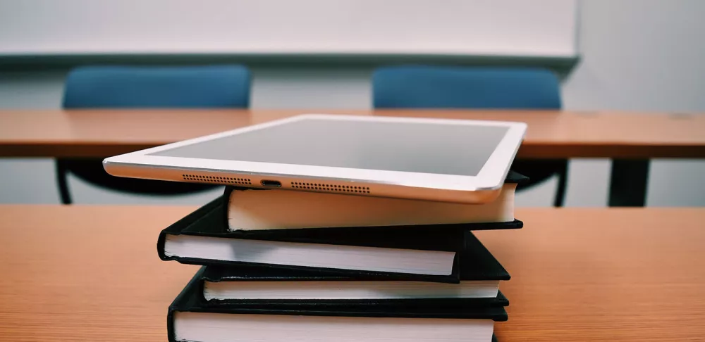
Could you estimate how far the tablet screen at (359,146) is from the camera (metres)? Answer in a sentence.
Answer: The tablet screen at (359,146) is at a depth of 0.279 metres.
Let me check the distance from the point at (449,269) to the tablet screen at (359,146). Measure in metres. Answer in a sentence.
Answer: The point at (449,269) and the tablet screen at (359,146) sit about 0.074 metres from each other.
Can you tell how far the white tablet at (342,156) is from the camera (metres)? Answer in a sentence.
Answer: The picture puts the white tablet at (342,156) at a depth of 0.253 metres.
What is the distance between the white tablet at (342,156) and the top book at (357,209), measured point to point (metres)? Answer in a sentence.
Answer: A string stretched from the white tablet at (342,156) to the top book at (357,209) would measure 0.023 metres.
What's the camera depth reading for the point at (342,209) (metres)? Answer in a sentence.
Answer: The point at (342,209) sits 0.250 metres from the camera.
